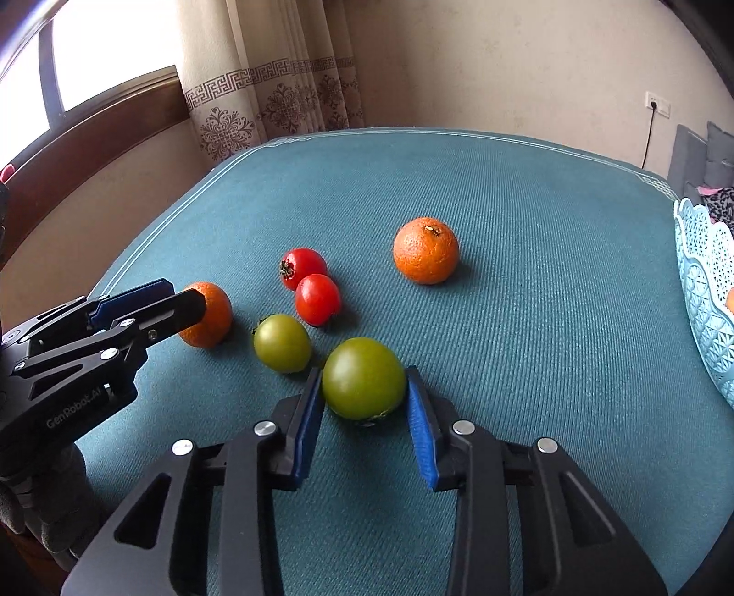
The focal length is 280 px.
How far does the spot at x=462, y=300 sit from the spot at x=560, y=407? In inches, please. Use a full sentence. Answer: Going straight from the spot at x=560, y=407 to the spot at x=462, y=300 covers 3.2 inches.
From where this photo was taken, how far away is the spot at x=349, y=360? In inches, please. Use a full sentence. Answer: In camera coordinates, the spot at x=349, y=360 has a depth of 4.2 inches.
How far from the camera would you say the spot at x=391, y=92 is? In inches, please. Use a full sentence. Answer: The spot at x=391, y=92 has a depth from the camera of 42.0 inches.
